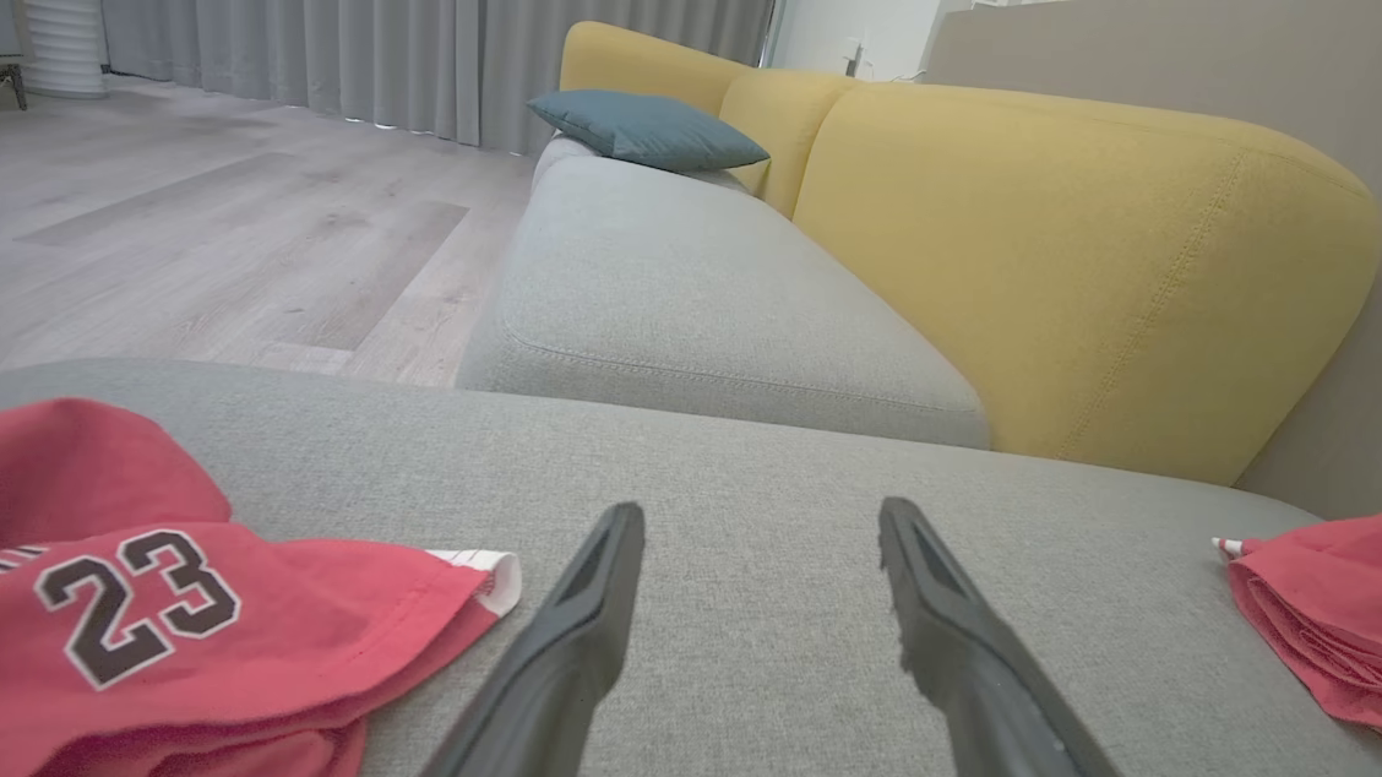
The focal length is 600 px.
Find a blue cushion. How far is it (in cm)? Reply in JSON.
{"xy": [640, 130], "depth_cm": 143.3}
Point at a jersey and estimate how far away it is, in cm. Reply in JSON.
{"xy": [157, 663], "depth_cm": 13.7}
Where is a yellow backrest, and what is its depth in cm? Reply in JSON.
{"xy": [1076, 259], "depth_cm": 64.8}
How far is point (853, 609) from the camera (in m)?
0.26
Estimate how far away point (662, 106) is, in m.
1.62
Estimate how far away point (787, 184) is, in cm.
159.0
